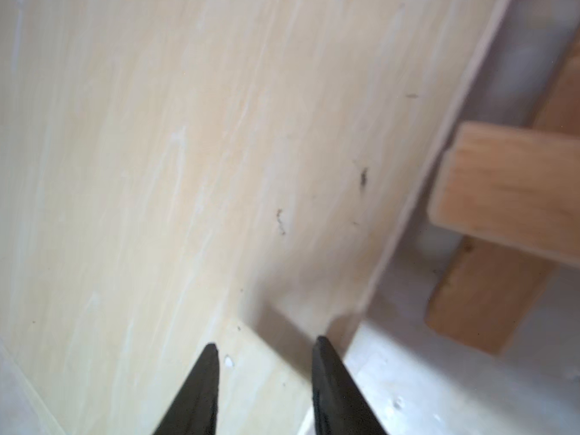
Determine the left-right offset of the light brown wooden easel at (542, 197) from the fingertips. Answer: right 5.2 cm
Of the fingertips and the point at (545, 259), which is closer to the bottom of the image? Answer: the fingertips
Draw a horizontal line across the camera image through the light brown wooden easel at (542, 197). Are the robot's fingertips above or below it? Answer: below
